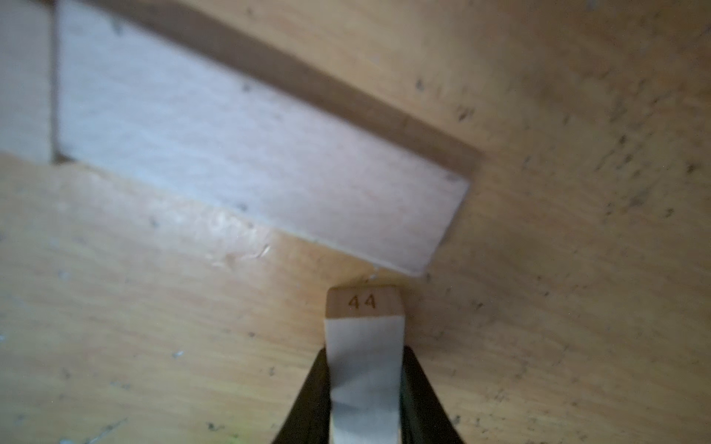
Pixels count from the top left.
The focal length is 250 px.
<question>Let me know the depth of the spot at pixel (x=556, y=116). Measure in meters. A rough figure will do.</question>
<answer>0.07 meters</answer>
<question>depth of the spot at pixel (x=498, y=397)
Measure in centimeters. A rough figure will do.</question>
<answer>11 centimeters</answer>
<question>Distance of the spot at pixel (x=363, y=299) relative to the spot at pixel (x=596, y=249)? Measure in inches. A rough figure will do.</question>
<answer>3 inches</answer>
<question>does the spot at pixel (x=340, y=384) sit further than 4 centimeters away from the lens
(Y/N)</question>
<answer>Y</answer>
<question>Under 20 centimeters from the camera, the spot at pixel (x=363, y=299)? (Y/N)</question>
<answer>Y</answer>
